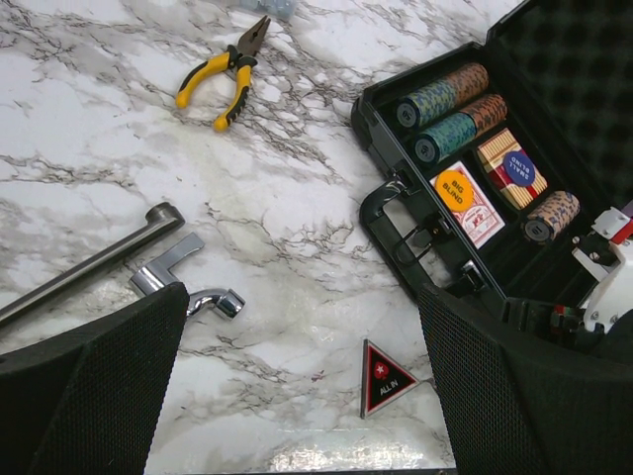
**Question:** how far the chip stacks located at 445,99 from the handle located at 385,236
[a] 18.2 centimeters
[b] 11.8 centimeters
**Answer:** [a] 18.2 centimeters

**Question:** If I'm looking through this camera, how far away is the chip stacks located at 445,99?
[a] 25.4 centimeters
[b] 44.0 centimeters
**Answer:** [b] 44.0 centimeters

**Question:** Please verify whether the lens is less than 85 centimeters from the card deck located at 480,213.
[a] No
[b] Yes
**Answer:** [b] Yes

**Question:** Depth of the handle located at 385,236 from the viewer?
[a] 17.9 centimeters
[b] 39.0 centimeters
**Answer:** [b] 39.0 centimeters

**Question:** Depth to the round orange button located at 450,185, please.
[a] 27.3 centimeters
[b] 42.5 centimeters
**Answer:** [b] 42.5 centimeters

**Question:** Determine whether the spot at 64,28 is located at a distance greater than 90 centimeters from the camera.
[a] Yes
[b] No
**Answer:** [b] No

